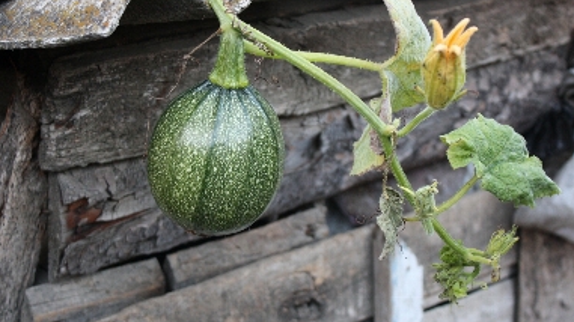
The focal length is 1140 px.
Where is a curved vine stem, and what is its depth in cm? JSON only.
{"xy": [320, 57], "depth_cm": 97.5}
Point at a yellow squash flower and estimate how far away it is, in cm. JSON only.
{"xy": [446, 65], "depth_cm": 89.3}
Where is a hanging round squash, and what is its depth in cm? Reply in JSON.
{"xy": [216, 158], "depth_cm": 97.1}
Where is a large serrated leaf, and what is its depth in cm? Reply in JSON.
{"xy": [406, 48], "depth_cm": 97.5}
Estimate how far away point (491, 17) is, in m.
1.556
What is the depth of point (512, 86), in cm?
162.7
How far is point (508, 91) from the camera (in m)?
1.622
